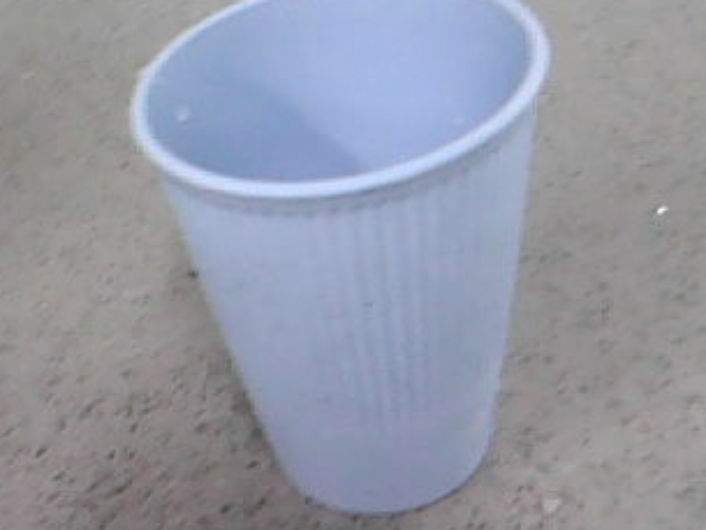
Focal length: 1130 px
The image puts the surface at (82, 253) at a depth of 38.3cm.
The image puts the surface at (383, 480) at a depth of 26.5cm.
The image puts the surface at (489, 271) at a depth of 22.8cm.
The image puts the surface at (640, 26) at a depth of 44.4cm.
The image puts the surface at (246, 151) at a depth of 26.3cm.
